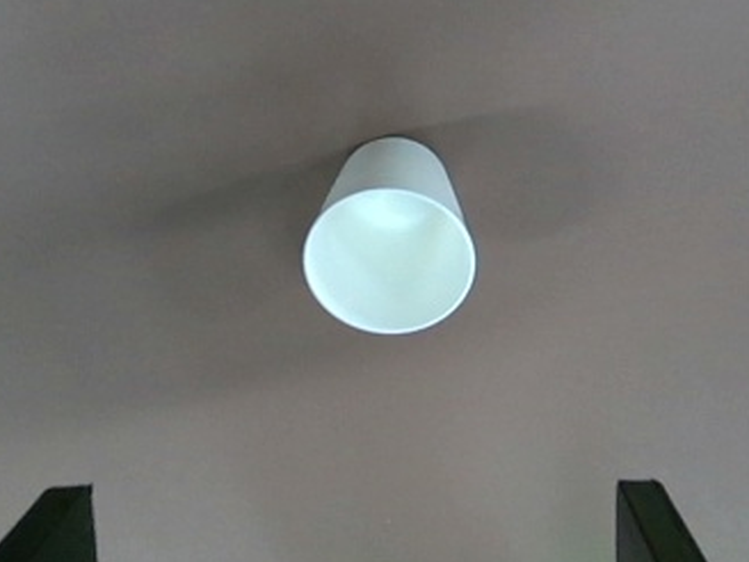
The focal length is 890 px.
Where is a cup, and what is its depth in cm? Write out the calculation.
Location: (366, 275)
Endpoints: (355, 328), (439, 160)
Span in pixels = √((439 - 355)² + (328 - 160)²) = 188 px
Real span ≈ 9.1 cm
Distance from the camera = focal length · real span / span in pixels = 890 · 9.1 / 188 = 43.1 cm
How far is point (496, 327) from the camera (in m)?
0.510
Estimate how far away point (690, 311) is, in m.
0.505
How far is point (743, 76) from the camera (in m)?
0.444
